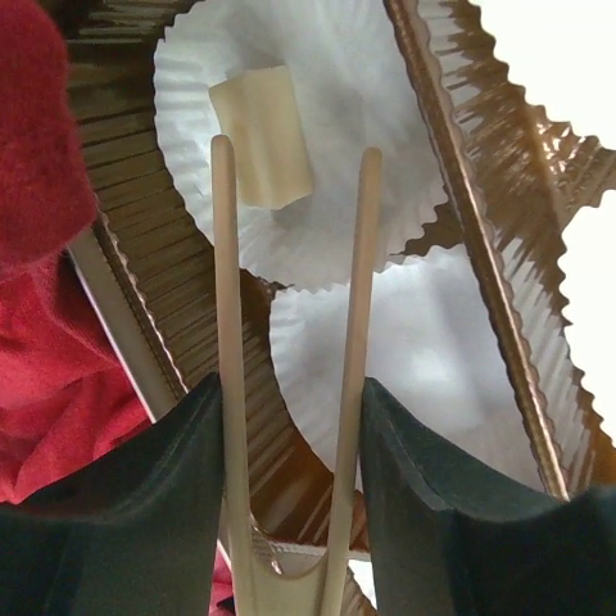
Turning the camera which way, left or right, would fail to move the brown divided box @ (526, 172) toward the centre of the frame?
left
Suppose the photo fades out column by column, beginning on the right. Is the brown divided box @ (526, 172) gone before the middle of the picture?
yes
